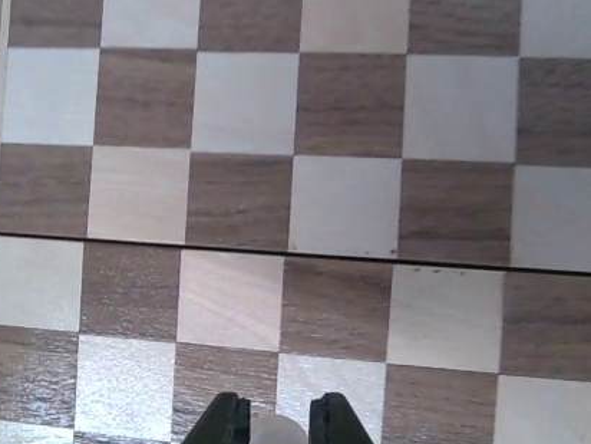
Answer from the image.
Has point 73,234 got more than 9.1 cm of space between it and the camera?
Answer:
yes
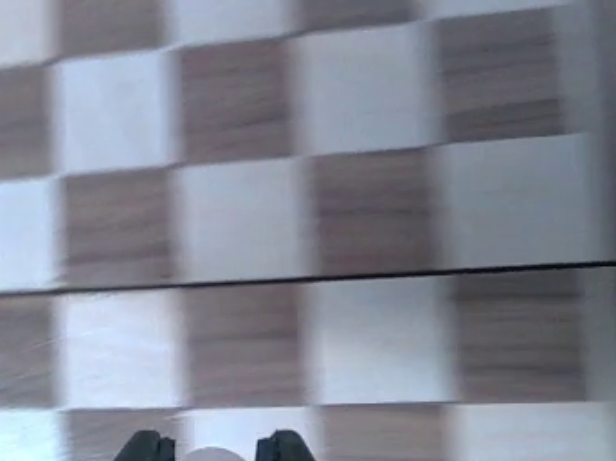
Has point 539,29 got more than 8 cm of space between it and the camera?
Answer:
yes
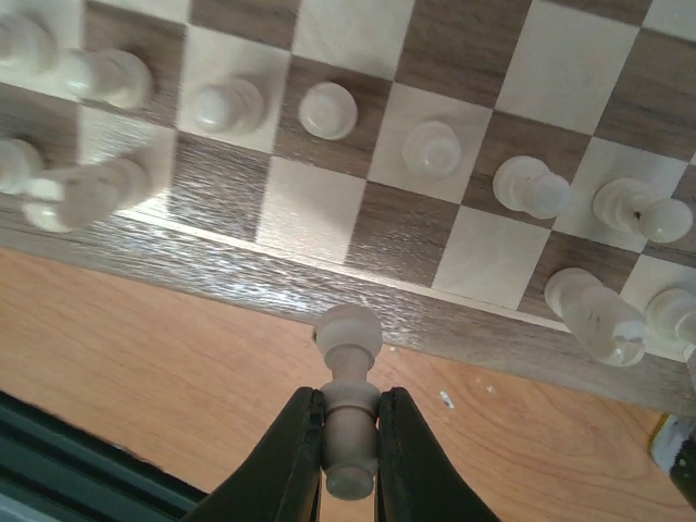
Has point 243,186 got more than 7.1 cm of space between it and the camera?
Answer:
yes
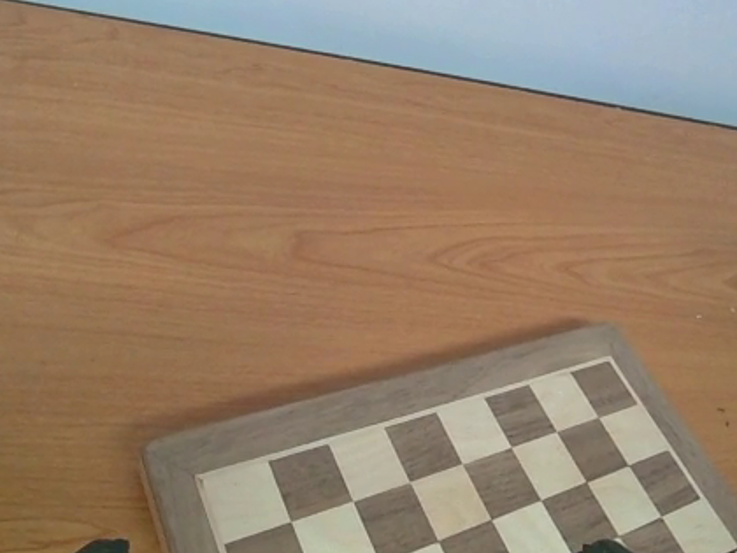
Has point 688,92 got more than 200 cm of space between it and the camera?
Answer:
no
